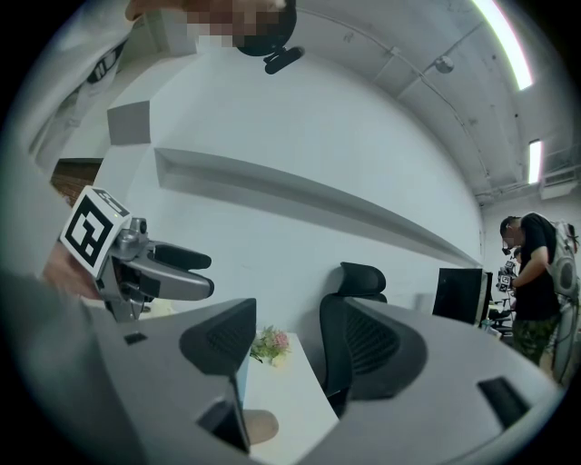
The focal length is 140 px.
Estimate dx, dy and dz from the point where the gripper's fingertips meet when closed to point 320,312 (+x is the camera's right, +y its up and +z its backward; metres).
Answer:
(0.127, -0.309, -0.439)

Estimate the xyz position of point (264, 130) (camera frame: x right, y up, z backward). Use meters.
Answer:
(-0.139, 0.481, -0.563)

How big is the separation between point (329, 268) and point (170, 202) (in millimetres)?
943

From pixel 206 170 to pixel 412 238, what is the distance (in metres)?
1.594

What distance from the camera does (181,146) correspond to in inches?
17.97

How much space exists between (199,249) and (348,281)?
2.453 feet

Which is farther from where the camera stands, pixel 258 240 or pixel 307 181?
pixel 258 240

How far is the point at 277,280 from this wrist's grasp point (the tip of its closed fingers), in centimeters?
60.6

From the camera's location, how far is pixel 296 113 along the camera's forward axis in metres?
0.622

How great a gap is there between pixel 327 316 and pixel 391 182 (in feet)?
2.839

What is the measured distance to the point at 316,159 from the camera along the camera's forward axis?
61.1cm

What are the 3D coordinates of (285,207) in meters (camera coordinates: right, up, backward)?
(-0.043, 0.124, -0.719)

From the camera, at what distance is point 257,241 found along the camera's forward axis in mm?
669

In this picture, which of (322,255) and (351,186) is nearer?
(351,186)

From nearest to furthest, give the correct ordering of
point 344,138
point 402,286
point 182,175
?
point 182,175, point 344,138, point 402,286

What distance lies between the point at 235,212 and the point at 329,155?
55.5 centimetres

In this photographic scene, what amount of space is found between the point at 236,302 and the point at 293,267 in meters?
0.635

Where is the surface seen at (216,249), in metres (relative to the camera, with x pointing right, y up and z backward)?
(-0.378, -0.091, -0.616)

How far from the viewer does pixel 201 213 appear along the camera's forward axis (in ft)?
2.010

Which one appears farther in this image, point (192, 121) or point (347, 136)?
point (347, 136)

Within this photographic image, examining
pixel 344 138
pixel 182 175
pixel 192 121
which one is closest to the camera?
pixel 192 121

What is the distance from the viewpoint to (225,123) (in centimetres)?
51.9

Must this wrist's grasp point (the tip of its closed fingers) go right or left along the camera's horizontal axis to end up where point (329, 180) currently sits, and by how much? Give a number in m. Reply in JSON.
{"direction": "right", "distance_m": 0.179}

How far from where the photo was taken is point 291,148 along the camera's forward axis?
23.07 inches

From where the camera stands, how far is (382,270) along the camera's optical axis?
2.803ft

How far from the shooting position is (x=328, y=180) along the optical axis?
2.010ft

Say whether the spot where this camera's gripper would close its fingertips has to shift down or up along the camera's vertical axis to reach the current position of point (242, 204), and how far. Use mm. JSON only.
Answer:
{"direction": "up", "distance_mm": 185}
